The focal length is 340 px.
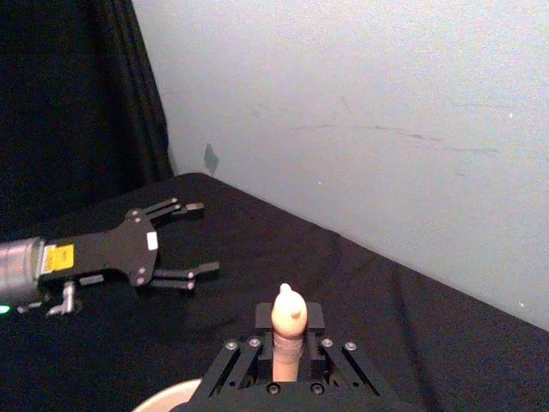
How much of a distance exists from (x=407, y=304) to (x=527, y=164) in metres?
0.186

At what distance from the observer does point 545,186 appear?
30.0 centimetres

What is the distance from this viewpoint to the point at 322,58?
1.419ft

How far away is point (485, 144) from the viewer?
0.324 metres

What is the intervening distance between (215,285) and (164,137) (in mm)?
582

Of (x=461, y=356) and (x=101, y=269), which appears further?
(x=461, y=356)

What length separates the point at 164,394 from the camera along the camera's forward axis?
9.49 inches

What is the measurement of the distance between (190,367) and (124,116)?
0.701m

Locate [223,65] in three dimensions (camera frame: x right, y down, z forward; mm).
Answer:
(-88, -251, 601)

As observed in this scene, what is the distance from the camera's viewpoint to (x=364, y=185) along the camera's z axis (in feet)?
1.510

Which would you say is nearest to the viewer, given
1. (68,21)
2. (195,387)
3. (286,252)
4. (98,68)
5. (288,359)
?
(288,359)

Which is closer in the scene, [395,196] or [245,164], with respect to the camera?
[395,196]

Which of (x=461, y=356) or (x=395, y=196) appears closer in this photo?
(x=461, y=356)

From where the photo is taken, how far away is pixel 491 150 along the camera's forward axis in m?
0.322

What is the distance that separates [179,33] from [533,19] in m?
0.598

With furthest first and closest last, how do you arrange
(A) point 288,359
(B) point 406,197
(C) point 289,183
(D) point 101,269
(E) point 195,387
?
(C) point 289,183
(B) point 406,197
(D) point 101,269
(E) point 195,387
(A) point 288,359

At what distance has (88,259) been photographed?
291 millimetres

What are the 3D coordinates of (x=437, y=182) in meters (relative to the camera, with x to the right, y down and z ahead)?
(0.185, -0.027, 0.376)

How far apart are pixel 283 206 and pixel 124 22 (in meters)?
0.575

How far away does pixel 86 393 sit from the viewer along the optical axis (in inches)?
12.64

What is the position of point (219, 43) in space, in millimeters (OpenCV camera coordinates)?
(-93, -285, 587)

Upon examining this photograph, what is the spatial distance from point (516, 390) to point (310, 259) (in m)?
0.258

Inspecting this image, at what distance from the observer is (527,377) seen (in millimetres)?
296
